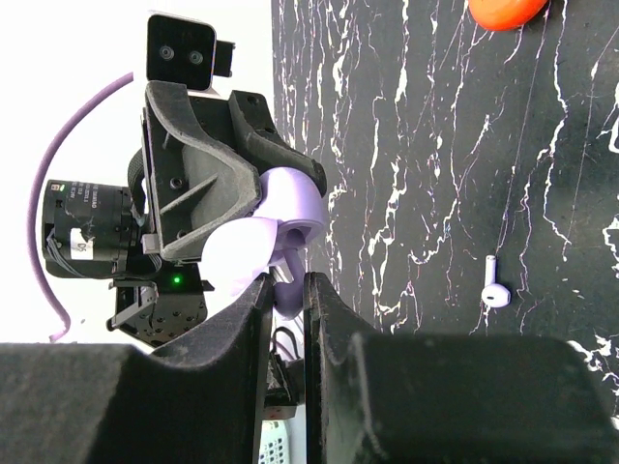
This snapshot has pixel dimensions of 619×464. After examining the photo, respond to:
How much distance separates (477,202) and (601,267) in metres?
0.086

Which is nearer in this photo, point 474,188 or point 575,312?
point 575,312

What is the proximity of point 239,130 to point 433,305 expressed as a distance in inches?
8.24

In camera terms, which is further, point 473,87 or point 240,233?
point 473,87

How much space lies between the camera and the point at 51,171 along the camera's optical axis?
604 millimetres

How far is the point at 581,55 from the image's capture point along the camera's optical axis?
183 mm

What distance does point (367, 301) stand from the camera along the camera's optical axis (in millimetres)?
429

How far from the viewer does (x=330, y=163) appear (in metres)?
0.474

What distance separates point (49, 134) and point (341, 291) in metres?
0.508

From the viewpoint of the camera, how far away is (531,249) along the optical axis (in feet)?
0.729

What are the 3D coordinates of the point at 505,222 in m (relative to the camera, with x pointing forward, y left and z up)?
(0.238, -0.123, 0.008)

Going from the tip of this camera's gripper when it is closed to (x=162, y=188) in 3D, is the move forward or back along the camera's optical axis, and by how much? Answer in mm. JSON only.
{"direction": "forward", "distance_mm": 50}

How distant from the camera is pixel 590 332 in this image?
0.196 m

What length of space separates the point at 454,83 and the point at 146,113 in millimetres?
202

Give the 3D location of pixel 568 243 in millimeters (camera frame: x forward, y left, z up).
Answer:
(201, -138, -4)

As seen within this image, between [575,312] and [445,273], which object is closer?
[575,312]

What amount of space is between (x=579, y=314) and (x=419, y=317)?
14.9cm

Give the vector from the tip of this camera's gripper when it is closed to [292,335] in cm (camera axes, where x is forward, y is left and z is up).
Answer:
(49.9, 2.2, -15.4)

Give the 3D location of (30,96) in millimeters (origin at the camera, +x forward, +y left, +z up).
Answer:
(558, 415, 207)

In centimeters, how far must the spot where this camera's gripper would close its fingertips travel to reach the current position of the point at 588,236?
15.6

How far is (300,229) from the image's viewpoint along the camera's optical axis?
0.472 ft

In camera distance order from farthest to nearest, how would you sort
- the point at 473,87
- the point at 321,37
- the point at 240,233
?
the point at 321,37, the point at 473,87, the point at 240,233

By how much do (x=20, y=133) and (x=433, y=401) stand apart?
722 millimetres

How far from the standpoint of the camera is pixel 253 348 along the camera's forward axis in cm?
8.2

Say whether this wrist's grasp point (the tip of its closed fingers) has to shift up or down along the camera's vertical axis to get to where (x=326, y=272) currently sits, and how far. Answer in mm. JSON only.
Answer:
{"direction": "down", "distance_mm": 34}

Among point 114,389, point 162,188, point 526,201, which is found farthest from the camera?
point 526,201

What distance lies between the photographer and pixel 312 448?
7.9cm
